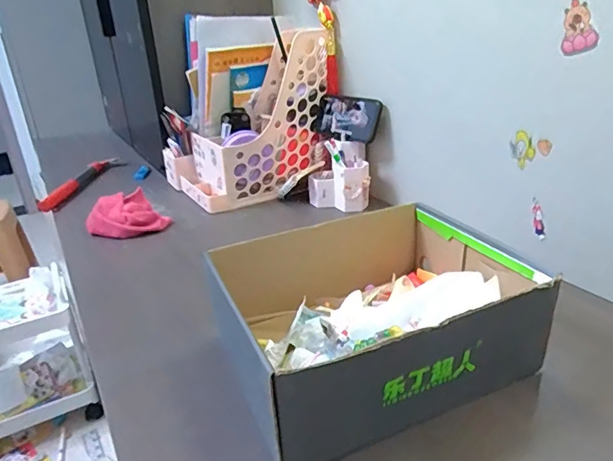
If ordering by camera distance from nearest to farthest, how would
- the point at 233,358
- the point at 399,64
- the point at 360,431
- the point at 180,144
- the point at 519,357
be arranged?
1. the point at 360,431
2. the point at 519,357
3. the point at 233,358
4. the point at 399,64
5. the point at 180,144

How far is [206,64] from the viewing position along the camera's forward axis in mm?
900

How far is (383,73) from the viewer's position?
0.816 metres

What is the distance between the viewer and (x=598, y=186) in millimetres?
555

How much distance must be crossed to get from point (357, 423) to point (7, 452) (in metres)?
1.446

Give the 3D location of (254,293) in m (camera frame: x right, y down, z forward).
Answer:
(-0.063, 0.075, 0.558)

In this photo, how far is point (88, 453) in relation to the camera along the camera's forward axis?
139.5cm

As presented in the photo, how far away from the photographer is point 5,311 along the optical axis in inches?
56.56

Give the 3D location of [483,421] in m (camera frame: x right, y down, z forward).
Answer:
(0.157, 0.169, 0.412)

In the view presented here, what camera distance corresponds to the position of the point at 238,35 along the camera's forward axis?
3.068 feet

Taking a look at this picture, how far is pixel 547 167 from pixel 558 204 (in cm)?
5.0

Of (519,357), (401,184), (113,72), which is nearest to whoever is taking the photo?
(519,357)

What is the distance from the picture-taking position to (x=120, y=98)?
1692 mm

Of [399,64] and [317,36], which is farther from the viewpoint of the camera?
[317,36]

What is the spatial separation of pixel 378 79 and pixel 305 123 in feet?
0.603

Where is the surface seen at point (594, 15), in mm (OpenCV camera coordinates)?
(315, -235, 510)

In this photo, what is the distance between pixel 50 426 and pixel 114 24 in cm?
127.8

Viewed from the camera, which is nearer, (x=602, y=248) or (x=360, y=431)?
(x=360, y=431)

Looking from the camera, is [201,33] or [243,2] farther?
[243,2]

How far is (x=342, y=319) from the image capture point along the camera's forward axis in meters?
0.496

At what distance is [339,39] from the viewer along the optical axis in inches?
36.34

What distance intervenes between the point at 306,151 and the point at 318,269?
1.433 feet

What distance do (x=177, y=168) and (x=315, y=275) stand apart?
1.897 feet
